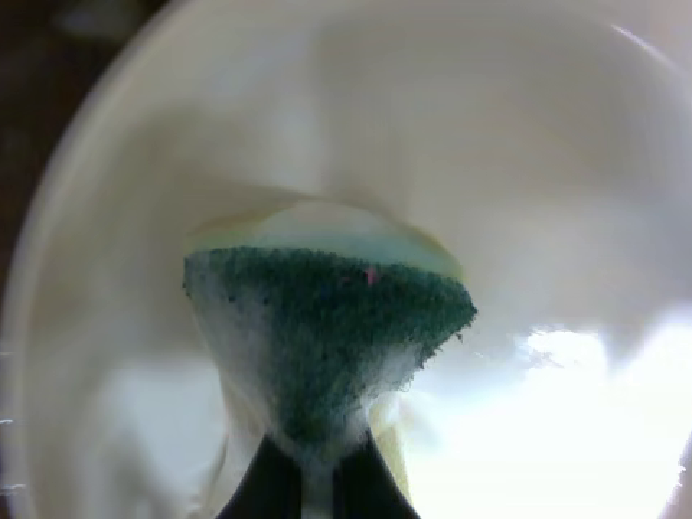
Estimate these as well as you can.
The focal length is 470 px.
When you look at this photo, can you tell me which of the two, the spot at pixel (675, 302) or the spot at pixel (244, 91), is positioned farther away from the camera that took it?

The spot at pixel (675, 302).

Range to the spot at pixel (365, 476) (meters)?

About 0.064 metres.

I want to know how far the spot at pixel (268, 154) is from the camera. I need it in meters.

About 0.096 metres.

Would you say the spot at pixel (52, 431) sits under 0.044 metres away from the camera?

No.

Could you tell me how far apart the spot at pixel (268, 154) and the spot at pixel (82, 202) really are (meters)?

About 0.037 metres.

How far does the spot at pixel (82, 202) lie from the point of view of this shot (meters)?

About 0.088 metres.

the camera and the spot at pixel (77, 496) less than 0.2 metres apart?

Yes.

